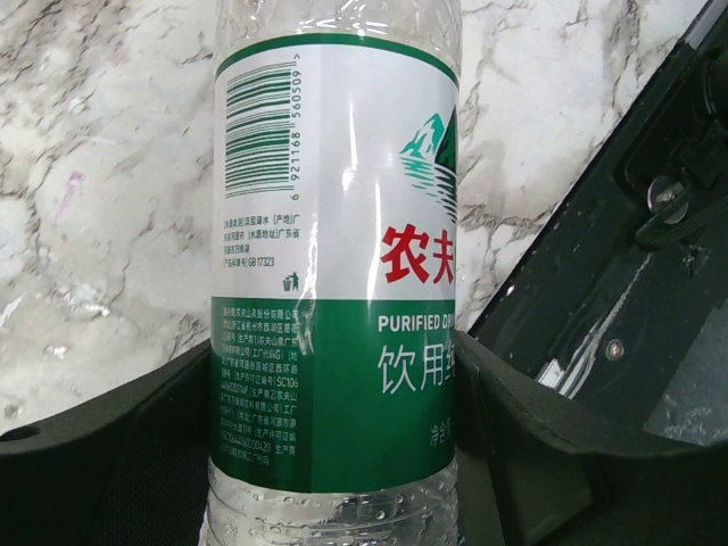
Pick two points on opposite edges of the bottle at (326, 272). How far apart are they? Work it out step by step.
Actual size ≈ 5.5 cm
Edge pixels: (212, 272), (453, 273)
Size in the image = √((453 − 212)² + (273 − 272)²) = 241 px
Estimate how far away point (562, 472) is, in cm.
6.4
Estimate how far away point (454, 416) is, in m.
0.118
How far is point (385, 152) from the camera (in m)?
0.101
